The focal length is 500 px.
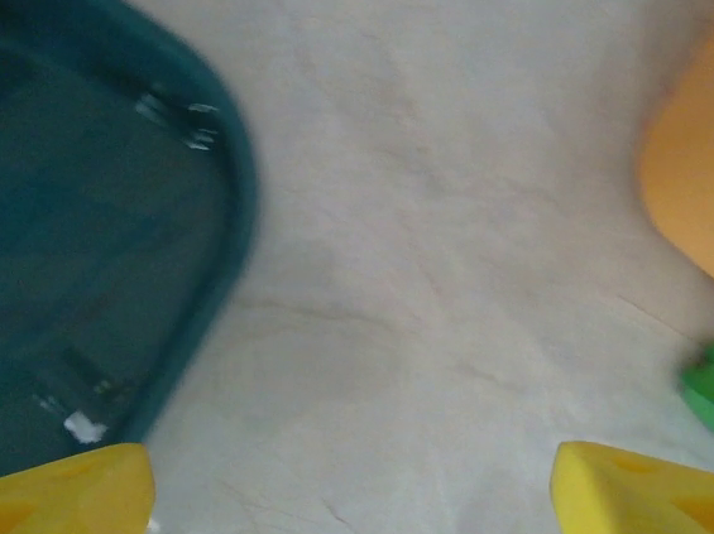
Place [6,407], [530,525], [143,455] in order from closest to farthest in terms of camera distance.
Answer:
1. [143,455]
2. [6,407]
3. [530,525]

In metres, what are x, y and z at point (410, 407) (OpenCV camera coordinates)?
(0.022, 0.059, 0.206)

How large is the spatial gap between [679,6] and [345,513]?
10.33 inches

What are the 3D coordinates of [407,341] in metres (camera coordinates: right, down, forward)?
(0.021, 0.031, 0.206)

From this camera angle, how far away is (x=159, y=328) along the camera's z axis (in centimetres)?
19.4

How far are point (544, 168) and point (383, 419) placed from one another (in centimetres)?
12.7

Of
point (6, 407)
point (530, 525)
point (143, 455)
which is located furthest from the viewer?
point (530, 525)

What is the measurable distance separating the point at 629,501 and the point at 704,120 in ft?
0.511

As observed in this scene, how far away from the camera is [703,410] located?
0.213 meters

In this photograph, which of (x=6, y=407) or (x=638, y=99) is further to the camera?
(x=638, y=99)

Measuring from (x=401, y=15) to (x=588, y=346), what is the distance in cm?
16.2

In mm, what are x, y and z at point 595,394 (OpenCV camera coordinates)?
(105, 56, 217)

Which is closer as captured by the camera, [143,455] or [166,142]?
[143,455]

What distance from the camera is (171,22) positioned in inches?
7.69

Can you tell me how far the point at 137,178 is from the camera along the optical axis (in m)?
0.194

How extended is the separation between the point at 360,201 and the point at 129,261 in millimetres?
95

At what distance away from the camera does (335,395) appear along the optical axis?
0.203 m

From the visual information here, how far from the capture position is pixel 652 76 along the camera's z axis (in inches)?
8.69

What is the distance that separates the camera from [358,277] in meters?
0.204

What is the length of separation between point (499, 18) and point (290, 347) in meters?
0.164

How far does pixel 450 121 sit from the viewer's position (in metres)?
0.209

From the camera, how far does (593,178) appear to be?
0.217 metres

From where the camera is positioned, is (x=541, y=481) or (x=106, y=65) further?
(x=541, y=481)
